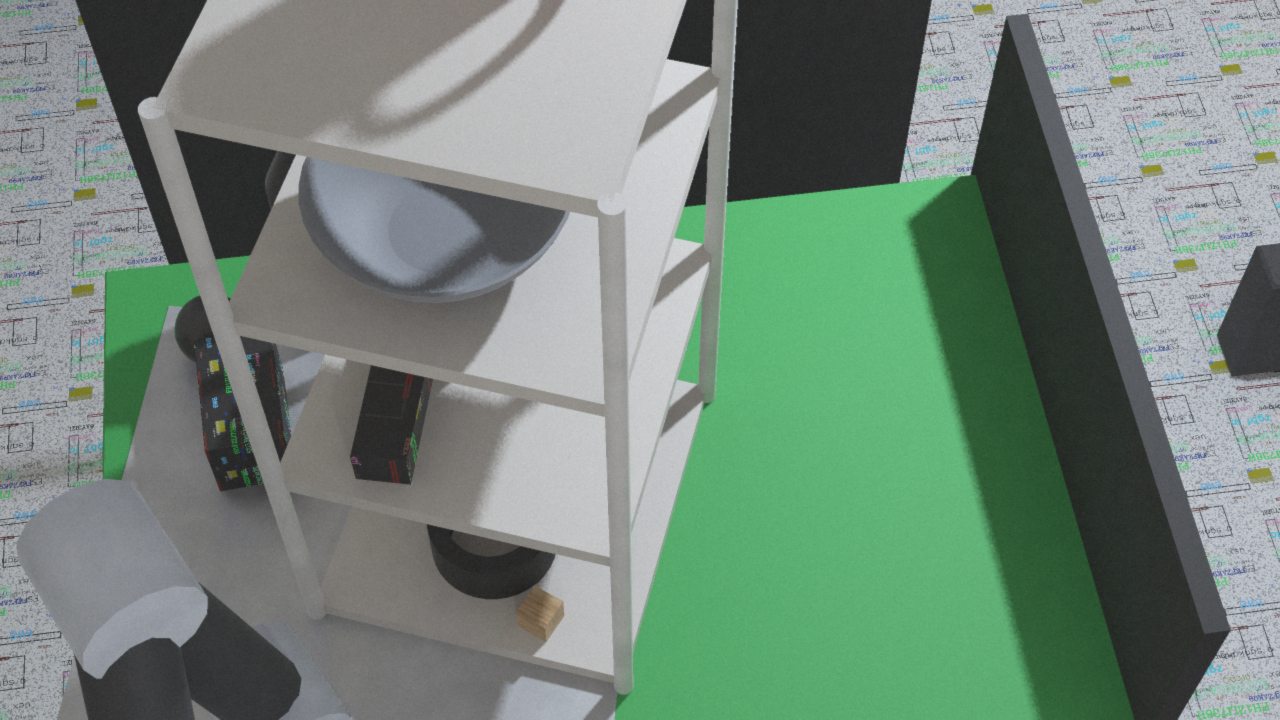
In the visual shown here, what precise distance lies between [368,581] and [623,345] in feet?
1.853

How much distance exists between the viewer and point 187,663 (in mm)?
1280

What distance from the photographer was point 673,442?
1.731 metres

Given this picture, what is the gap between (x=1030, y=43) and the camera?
1723 mm

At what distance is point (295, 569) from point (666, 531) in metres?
0.322

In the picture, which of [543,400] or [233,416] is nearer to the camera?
[543,400]

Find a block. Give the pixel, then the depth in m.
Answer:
(540, 613), 1.611 m

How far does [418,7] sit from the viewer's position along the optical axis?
114.7 cm

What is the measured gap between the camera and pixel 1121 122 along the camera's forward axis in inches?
117.70

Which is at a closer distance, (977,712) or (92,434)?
(977,712)

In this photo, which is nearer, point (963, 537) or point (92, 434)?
point (963, 537)

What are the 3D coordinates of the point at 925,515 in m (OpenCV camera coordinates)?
(0.250, 0.136, 1.710)

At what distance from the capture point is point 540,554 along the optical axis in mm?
1623

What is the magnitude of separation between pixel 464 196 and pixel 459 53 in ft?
0.718

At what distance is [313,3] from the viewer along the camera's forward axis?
1149 millimetres

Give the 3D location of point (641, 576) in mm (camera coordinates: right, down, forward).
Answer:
(1, 184, 1660)

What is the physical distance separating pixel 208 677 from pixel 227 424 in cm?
40.4

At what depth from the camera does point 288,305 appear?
129.2cm
